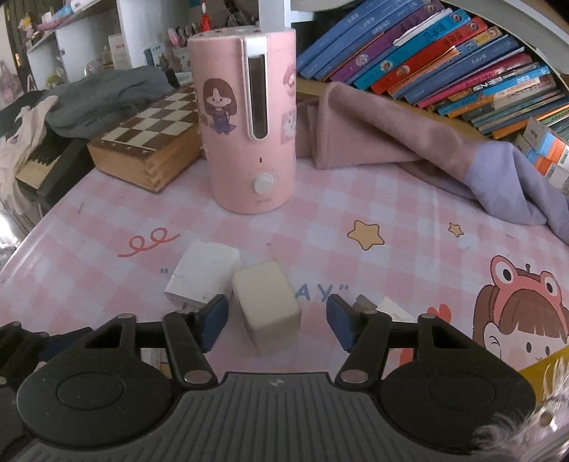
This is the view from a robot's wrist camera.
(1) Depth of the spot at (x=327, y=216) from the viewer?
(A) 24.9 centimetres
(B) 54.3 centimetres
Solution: A
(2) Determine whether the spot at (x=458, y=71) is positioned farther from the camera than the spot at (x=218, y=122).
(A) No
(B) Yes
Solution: B
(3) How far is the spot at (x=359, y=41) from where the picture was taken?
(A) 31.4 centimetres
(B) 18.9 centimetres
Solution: A
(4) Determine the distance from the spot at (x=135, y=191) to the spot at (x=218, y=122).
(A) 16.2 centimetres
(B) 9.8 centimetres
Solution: A
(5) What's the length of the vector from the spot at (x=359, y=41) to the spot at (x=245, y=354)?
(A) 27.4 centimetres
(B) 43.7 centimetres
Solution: B
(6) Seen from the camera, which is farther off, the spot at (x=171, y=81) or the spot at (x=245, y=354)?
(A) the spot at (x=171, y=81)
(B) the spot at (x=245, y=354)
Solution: A
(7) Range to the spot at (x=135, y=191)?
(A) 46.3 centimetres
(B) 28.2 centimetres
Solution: B
